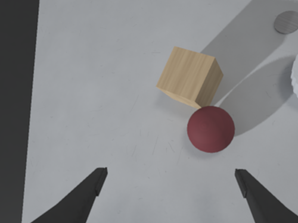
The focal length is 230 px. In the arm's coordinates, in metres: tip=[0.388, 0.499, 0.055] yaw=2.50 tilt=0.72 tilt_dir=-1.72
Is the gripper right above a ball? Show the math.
Ball: at (210, 129)
Where the gripper would land, going straight down: (212, 170)
Gap right in the image ≈ 0.009 m
Gap up in the image ≈ 0.030 m
Image right, in the arm's axes = (cos(yaw), sin(yaw)) = (cos(2.50), sin(2.50)) = (-0.801, 0.598)
Image up, in the arm's axes = (-sin(yaw), cos(yaw)) = (-0.598, -0.801)
Move = gap right · image right + gap up · image up = 0.009 · (-0.801, 0.598) + 0.030 · (-0.598, -0.801) = (-0.025, -0.019) m
New position = tip + move = (0.388, 0.499) + (-0.025, -0.019) = (0.363, 0.480) m
Length of the move = √((-0.025)² + (-0.019)²) = 0.031 m
Lined up (within 0.02 m)? 0.031 ≥ 0.02, so no
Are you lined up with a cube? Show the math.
Cube: at (190, 77)
Where the gripper would land, going straight down: (212, 170)
Gap right in the image ≈ -0.007 m
Gap up in the image ≈ 0.075 m
Image right, in the arm's axes = (cos(yaw), sin(yaw)) = (cos(2.50), sin(2.50)) = (-0.801, 0.598)
Image up, in the arm's axes = (-sin(yaw), cos(yaw)) = (-0.598, -0.801)
Move = gap right · image right + gap up · image up = -0.007 · (-0.801, 0.598) + 0.075 · (-0.598, -0.801) = (-0.039, -0.064) m
New position = tip + move = (0.388, 0.499) + (-0.039, -0.064) = (0.349, 0.435) m
Length of the move = √((-0.039)² + (-0.064)²) = 0.075 m
Lined up (within 0.02 m)? 0.075 ≥ 0.02, so no
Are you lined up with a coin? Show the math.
Coin: at (287, 22)
Where the gripper would land, going straight down: (212, 170)
Gap right in the image ≈ 0.071 m
Gap up in the image ≈ 0.129 m
Image right, in the arm's axes = (cos(yaw), sin(yaw)) = (cos(2.50), sin(2.50)) = (-0.801, 0.598)
Image up, in the arm's axes = (-sin(yaw), cos(yaw)) = (-0.598, -0.801)
Move = gap right · image right + gap up · image up = 0.071 · (-0.801, 0.598) + 0.129 · (-0.598, -0.801) = (-0.134, -0.061) m
New position = tip + move = (0.388, 0.499) + (-0.134, -0.061) = (0.254, 0.438) m
Length of the move = √((-0.134)² + (-0.061)²) = 0.147 m
Lined up (within 0.02 m)? 0.147 ≥ 0.02, so no
